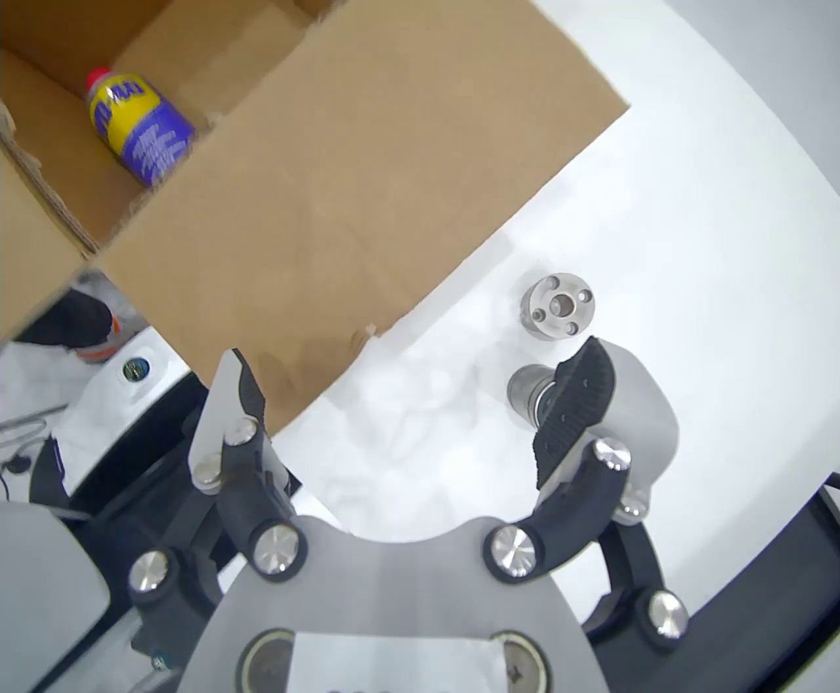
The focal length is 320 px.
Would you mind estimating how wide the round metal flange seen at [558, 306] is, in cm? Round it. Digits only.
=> 6
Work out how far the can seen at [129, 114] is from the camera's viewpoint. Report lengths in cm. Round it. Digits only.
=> 24
